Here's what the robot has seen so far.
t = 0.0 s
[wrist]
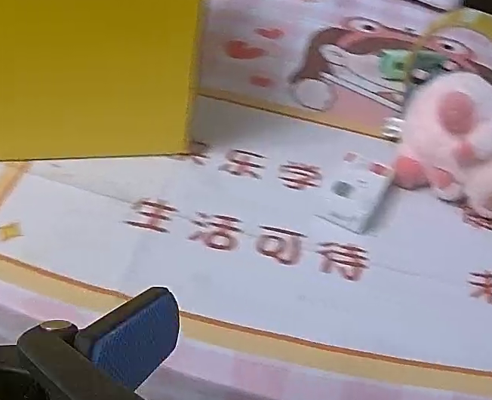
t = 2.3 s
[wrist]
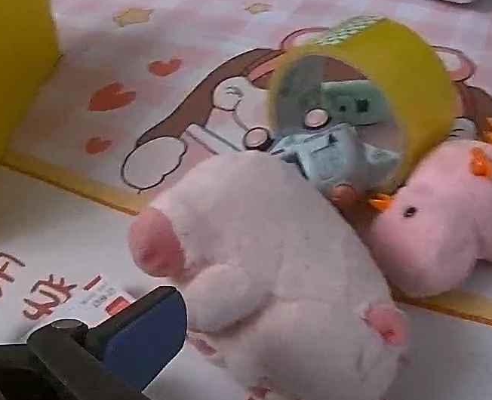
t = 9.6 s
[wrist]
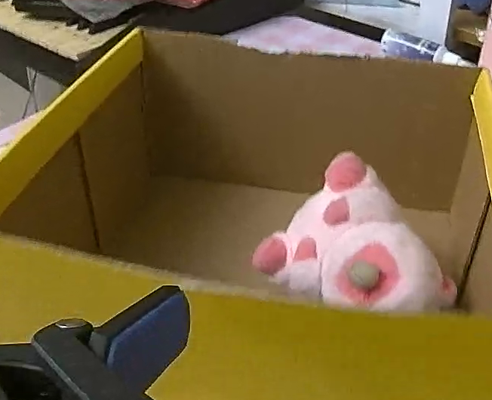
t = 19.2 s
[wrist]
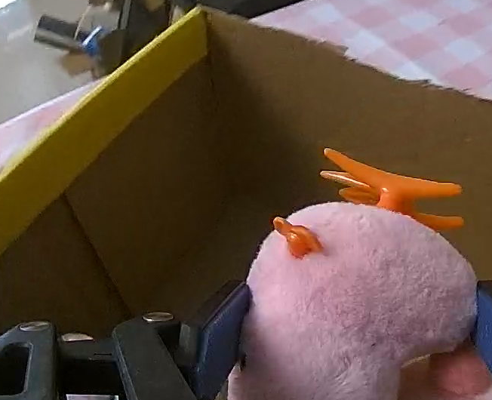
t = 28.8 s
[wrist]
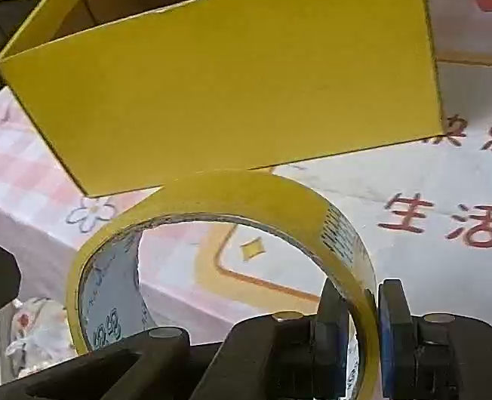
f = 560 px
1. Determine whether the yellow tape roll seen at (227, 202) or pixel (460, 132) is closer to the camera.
The yellow tape roll seen at (227, 202).
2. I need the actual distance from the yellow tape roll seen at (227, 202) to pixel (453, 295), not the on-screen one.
About 0.152 m.
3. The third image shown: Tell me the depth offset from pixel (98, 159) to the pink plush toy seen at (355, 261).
About -0.082 m.
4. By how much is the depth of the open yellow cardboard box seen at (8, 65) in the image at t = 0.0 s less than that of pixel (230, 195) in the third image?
0.126 m.
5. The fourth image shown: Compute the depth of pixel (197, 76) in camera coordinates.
About 0.246 m.
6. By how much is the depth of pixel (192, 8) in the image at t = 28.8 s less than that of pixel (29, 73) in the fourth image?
1.567 m.
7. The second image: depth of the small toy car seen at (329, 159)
About 0.247 m.
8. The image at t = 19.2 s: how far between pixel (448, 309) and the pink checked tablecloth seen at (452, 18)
About 0.355 m.
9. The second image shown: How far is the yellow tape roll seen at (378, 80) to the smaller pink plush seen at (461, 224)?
About 0.068 m.
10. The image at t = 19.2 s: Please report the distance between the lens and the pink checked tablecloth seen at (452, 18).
About 0.411 m.
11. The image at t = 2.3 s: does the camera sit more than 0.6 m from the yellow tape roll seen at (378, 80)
No.
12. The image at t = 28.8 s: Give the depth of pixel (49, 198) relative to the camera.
About 0.391 m.
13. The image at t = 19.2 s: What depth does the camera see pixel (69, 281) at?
About 0.225 m.
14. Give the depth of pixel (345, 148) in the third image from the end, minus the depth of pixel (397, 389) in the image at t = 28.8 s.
0.286 m.
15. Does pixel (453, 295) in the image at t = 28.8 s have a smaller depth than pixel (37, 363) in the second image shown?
No.
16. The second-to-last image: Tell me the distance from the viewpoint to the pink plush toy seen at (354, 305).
About 0.120 m.
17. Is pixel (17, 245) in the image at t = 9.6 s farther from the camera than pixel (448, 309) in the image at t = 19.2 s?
Yes.
